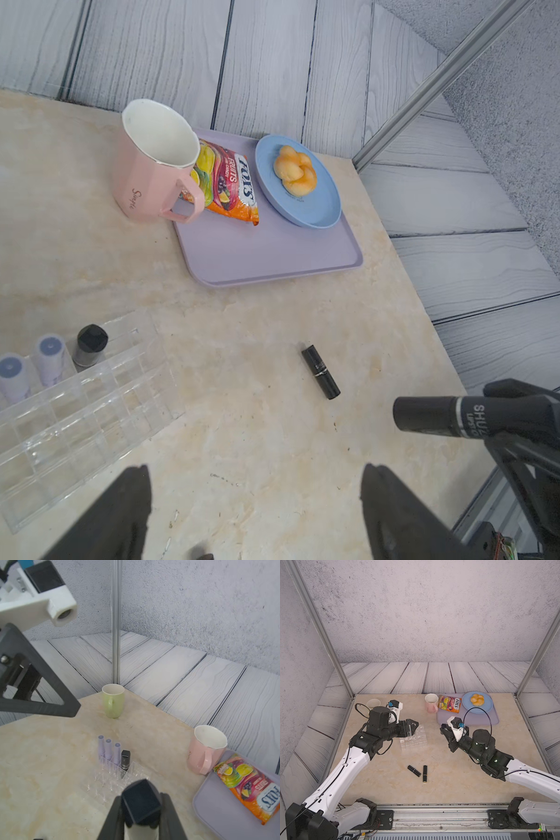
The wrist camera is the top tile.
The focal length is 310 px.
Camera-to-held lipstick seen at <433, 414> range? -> Approximately 16.0 centimeters.
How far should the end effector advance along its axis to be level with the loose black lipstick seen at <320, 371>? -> 28.9 centimeters from the fingertips.
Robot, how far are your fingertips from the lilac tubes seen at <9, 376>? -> Something like 17.4 centimeters.
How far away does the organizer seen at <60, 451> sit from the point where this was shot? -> About 26.9 centimeters.
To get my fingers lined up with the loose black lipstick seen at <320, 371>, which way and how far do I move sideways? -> I'd say 10.4 centimeters right.
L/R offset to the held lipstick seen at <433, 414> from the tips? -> For the held lipstick seen at <433, 414>: 9.5 centimeters right.
